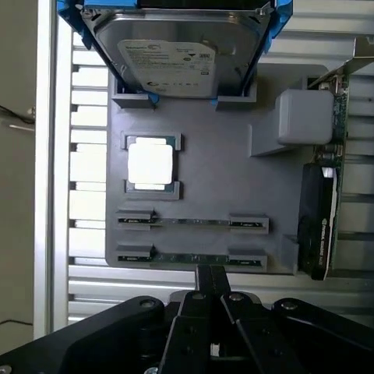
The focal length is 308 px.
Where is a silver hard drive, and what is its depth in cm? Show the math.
Location: (172, 58)
Endpoints: (105, 53), (261, 52)
Size in pixels = √((261 - 105)² + (53 - 52)²) = 156 px
Actual size ≈ 10.1 cm
Depth = focal length × actual size / size in pixels = 308 × 10.1 / 156 = 19.9 cm
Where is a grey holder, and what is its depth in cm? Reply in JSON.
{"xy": [233, 187], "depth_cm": 30.6}
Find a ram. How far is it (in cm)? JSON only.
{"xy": [190, 255], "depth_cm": 30.7}
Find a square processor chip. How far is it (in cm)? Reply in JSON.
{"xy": [150, 164], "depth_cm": 29.3}
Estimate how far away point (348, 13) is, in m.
0.304
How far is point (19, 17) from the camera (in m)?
1.159
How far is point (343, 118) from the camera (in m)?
0.224
